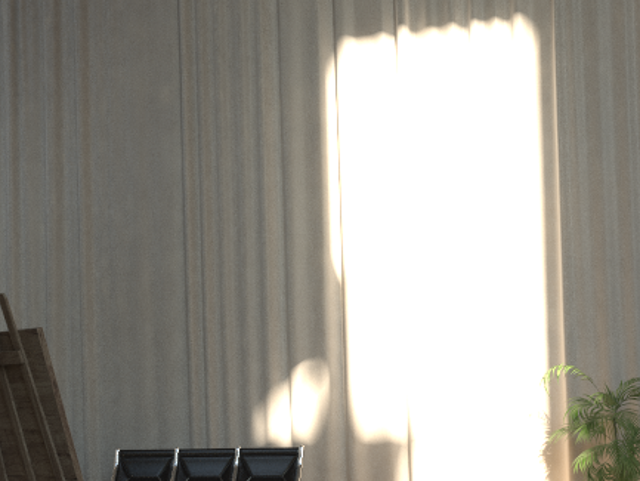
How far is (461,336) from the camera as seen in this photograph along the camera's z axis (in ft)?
36.8

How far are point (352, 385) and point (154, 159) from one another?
295cm

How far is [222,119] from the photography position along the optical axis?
1230 cm

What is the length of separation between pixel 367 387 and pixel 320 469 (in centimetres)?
88

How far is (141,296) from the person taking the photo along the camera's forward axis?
12.4 m

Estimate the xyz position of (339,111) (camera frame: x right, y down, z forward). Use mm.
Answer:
(174, -1129, 11836)

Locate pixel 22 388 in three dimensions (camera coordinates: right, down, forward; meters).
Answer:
(-1.10, 0.55, 4.80)

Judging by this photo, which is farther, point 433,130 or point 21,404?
point 433,130

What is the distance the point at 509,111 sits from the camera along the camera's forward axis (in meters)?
11.3

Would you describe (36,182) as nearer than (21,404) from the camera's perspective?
No

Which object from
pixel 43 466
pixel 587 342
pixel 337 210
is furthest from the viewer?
pixel 337 210

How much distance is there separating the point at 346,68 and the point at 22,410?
746 cm

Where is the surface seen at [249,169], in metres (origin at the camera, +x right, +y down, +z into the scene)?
(-0.65, -0.64, 12.16)

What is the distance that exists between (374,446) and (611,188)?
3.01m

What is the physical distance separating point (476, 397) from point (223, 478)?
230 cm

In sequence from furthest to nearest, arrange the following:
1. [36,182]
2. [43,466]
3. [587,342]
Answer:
[36,182], [587,342], [43,466]

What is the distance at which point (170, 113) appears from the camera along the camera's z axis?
493 inches

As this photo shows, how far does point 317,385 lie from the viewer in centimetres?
1170

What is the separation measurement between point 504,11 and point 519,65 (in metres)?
0.52

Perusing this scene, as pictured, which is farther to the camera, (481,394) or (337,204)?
(337,204)

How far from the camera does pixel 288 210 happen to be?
469 inches

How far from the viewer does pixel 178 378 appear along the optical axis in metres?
12.3

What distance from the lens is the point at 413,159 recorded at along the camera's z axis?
11.6m
